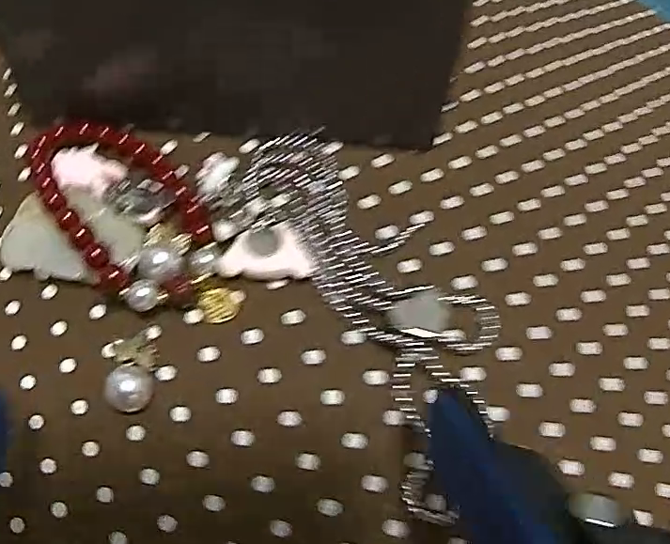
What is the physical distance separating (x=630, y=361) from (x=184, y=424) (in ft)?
0.405

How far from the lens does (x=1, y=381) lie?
132 millimetres

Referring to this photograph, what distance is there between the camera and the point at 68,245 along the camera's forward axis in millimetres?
144

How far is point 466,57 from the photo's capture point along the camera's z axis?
214mm

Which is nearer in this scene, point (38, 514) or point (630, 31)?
point (38, 514)

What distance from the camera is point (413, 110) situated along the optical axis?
169 millimetres

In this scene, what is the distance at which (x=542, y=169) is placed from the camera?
0.608ft

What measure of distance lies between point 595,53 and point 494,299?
14.0 centimetres

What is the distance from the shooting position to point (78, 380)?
13.5cm

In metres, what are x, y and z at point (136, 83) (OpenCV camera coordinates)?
(-0.059, -0.057, 0.161)

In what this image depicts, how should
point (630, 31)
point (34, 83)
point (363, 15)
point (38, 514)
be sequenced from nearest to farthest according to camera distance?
1. point (38, 514)
2. point (363, 15)
3. point (34, 83)
4. point (630, 31)

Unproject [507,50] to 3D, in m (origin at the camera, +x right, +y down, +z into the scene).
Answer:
(0.074, -0.088, 0.219)

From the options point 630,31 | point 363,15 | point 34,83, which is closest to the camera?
point 363,15

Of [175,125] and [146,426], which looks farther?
[175,125]

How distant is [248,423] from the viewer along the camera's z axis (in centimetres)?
13.5

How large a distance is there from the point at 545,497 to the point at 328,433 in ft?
0.203

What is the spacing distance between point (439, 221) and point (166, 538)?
0.374ft

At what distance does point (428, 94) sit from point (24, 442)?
146mm

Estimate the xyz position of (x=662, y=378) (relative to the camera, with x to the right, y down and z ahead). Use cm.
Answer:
(9.8, 3.2, 15.0)

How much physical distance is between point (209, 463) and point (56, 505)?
38mm

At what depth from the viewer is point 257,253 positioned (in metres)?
0.154

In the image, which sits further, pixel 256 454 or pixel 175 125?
pixel 175 125

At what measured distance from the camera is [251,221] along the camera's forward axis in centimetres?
16.1
